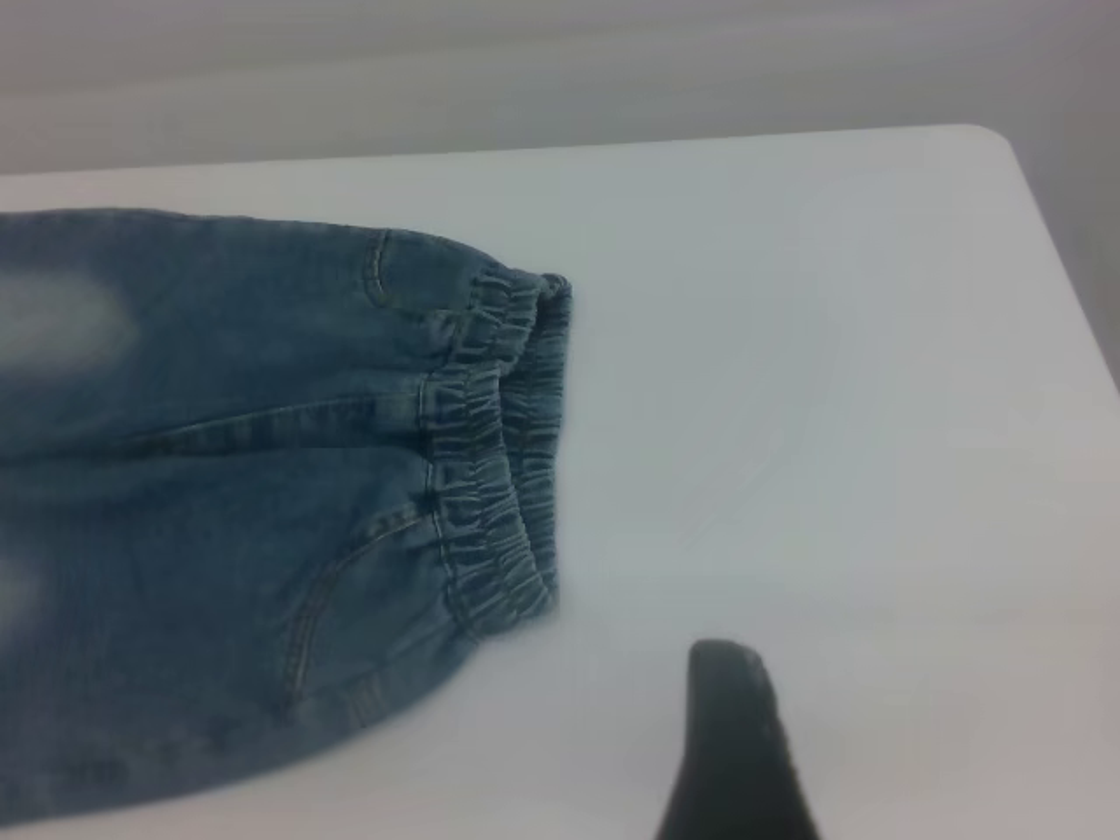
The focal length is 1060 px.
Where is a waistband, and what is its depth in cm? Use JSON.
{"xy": [497, 455], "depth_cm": 54.1}
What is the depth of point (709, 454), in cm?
54.1
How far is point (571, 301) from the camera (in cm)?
62.0
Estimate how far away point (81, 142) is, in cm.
79.5
